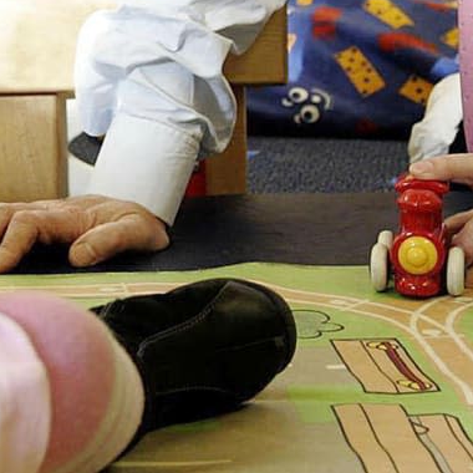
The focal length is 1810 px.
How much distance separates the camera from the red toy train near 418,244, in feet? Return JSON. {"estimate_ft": 4.3}
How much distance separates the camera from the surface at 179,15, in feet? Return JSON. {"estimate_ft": 5.0}
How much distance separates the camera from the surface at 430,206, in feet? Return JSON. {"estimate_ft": 4.3}
